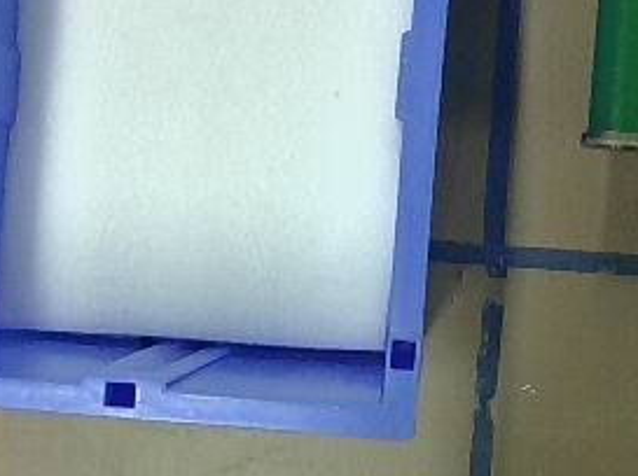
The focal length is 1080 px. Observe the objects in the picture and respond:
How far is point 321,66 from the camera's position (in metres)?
0.479

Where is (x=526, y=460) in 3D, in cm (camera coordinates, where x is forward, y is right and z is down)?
(49.6, 9.7, 10.4)

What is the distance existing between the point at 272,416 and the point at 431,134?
110 mm

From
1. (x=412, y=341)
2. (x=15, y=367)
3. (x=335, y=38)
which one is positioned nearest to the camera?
(x=412, y=341)

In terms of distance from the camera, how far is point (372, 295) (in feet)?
1.550

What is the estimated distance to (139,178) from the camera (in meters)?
0.483

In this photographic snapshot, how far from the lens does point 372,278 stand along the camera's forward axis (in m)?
0.473

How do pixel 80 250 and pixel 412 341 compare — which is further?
pixel 80 250

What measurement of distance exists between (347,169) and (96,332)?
0.131 meters

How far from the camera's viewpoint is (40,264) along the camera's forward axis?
1.588 ft

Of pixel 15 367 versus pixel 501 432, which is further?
pixel 501 432

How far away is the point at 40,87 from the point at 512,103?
0.212 meters

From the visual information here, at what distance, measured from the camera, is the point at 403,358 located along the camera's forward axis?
36.6cm

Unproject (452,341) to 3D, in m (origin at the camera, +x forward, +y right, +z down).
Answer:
(0.501, 0.062, 0.049)

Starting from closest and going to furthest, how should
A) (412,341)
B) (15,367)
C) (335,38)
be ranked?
(412,341) < (15,367) < (335,38)

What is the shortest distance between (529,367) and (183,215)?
17.3 centimetres

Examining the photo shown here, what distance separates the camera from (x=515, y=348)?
498 mm

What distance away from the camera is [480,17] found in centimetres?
50.3

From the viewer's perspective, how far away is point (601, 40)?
17.04 inches

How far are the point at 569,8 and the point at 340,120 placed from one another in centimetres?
12.2

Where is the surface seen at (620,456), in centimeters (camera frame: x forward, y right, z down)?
(49.2, 14.1, 10.2)

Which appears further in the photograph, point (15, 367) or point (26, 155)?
point (26, 155)

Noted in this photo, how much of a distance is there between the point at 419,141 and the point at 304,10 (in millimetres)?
136
